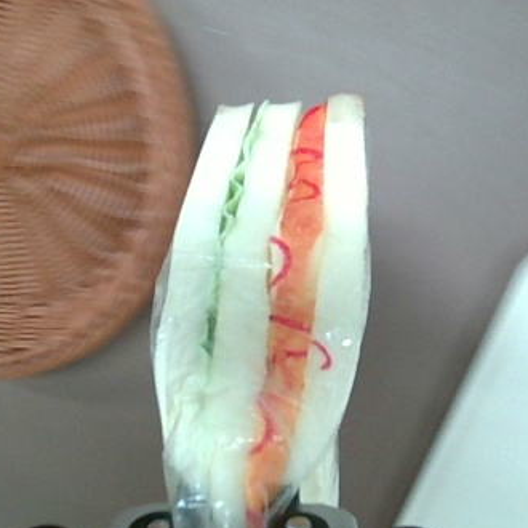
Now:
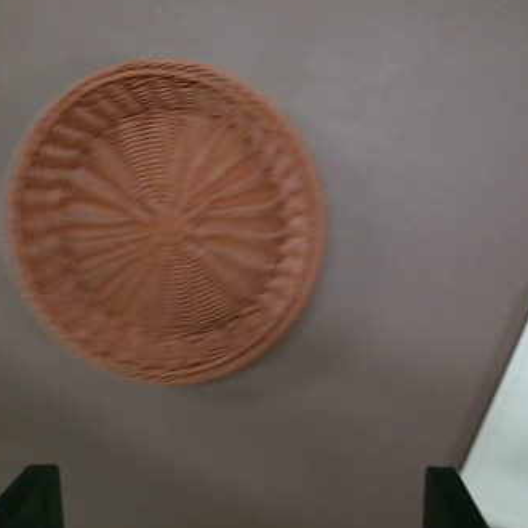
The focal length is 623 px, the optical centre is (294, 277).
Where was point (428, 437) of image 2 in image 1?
[359, 459]
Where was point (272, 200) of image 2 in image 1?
[131, 116]
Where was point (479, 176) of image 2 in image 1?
[438, 83]
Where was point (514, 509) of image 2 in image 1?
out of view
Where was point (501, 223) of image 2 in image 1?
[470, 154]
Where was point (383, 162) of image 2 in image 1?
[295, 60]
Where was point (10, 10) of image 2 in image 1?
out of view
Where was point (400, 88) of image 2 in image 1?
out of view
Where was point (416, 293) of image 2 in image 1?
hidden
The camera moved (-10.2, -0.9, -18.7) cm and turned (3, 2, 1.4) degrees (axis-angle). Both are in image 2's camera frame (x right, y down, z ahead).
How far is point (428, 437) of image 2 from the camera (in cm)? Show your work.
Match in image 1: (359, 459)
Lens distortion: small
Without the rotation = (359, 459) rotated by (-3, -2, -1.4) degrees = (343, 493)
Shift in x = 343 − 428 = -85 px
Pixels from centre = 343 − 294 = 49 px
Depth = (focal length × move right − pixels from centre × move ahead) / shift = (623 × (-10.2) − 49 × (-18.7)) / (-85) = (-6354.6 − (-916.3)) / (-85) = -5438.3 / (-85) = 64.0 cm
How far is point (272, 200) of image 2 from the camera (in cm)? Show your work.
Match in image 1: (131, 116)
Lens distortion: small
Without the rotation = (131, 116) rotated by (-3, -2, -1.4) degrees = (106, 153)
Shift in x = 106 − 272 = -166 px
Pixels from centre = 106 − 294 = -188 px
Depth = (focal length × move right − pixels from centre × move ahead) / shift = (623 × (-10.2) − (-188) × (-18.7)) / (-166) = (-6354.6 − 3515.6) / (-166) = -9870.2 / (-166) = 59.5 cm
